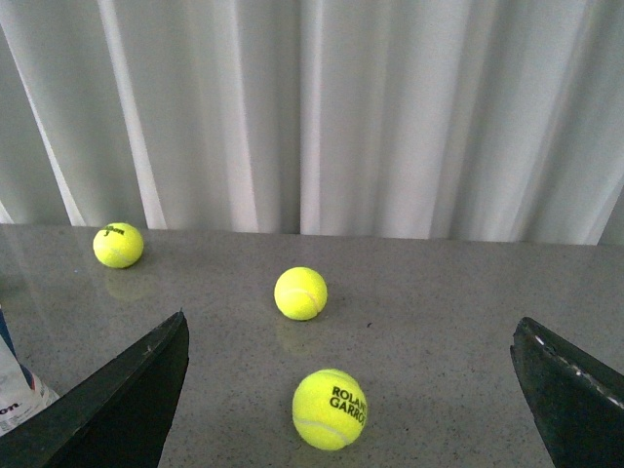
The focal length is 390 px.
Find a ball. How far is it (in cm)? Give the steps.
Location: (331, 409)
Edge pixels: (311, 374), (346, 445)
Size in pixels = sqrt((346 - 311)**2 + (445 - 374)**2) = 79 px
Real size ~ 6.6 cm
Distance = focal length * real size / size in pixels = 390 * 6.6 / 79 = 32.6 cm
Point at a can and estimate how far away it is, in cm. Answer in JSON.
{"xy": [16, 390], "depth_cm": 29.6}
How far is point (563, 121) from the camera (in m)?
0.602
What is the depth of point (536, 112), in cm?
56.9
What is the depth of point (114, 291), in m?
0.552
